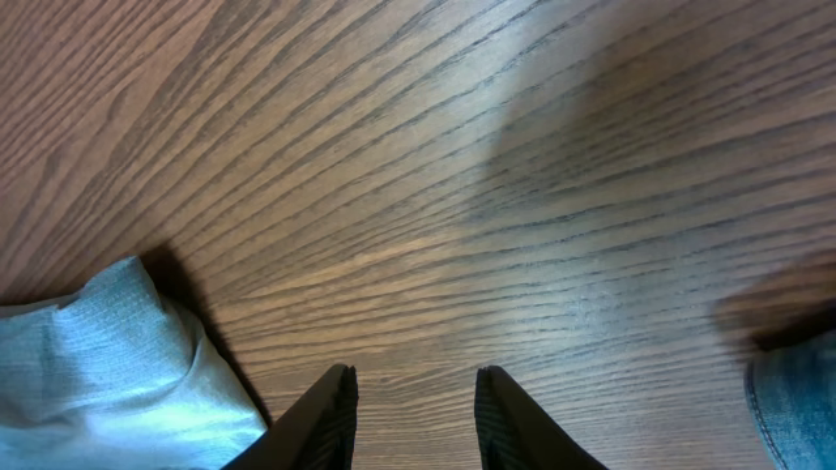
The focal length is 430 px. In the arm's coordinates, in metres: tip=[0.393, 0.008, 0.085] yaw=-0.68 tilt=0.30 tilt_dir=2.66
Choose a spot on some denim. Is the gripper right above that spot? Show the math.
Denim: at (790, 377)
Going straight down, the gripper lands at: (481, 217)
Gap right in the image ~ 0.108 m
Gap up in the image ~ -0.031 m
Image right, in the arm's axes = (cos(yaw), sin(yaw)) = (cos(-0.68), sin(-0.68)) = (0.778, -0.629)
Image up, in the arm's axes = (-sin(yaw), cos(yaw)) = (0.629, 0.778)
Move = gap right * image right + gap up * image up = 0.108 * (0.778, -0.629) + (-0.031) * (0.629, 0.778) = (0.065, -0.092) m
Target = tip + move = (0.393, 0.008) + (0.065, -0.092) = (0.458, -0.084) m
Distance to move = sqrt(0.065**2 + (-0.092)**2) = 0.113 m
Lined up (within 0.02 m)? 0.113 >= 0.02, so no
